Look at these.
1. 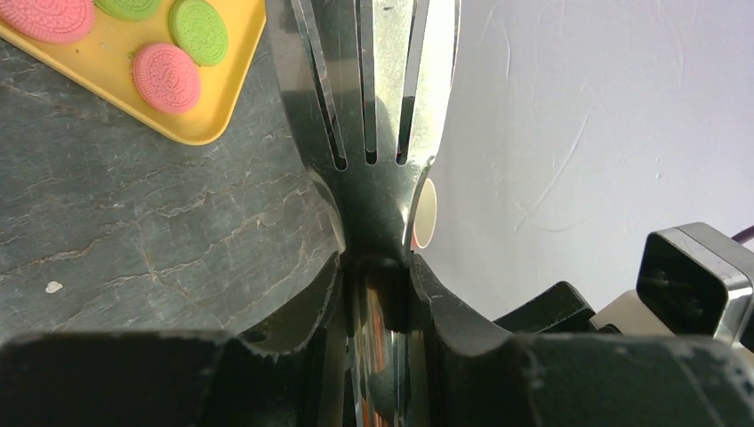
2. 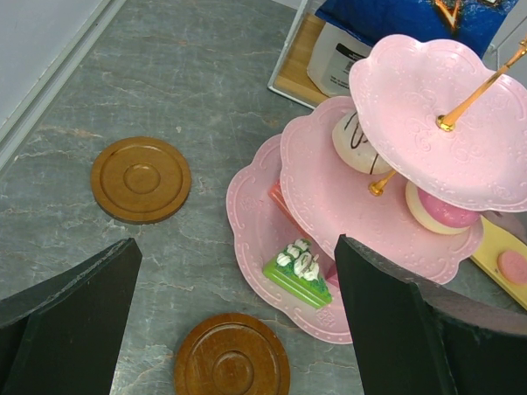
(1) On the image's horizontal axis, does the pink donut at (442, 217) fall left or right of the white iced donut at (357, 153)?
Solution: Right
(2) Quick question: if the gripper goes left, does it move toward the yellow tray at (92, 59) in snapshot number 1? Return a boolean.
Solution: True
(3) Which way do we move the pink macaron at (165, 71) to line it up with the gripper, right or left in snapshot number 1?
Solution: Right
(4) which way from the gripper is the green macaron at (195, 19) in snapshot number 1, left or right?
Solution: Left
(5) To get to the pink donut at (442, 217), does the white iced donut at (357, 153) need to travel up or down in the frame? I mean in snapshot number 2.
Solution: Down
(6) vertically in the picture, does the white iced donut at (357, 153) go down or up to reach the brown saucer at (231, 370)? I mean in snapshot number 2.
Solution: Down
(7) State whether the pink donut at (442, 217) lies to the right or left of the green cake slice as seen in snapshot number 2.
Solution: Right
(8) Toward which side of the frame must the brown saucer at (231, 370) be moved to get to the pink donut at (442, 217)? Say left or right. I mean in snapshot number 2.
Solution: Right
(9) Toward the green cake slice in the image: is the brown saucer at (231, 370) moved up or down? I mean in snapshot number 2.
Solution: Up
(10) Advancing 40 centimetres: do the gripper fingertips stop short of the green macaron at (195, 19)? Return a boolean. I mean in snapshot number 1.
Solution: False
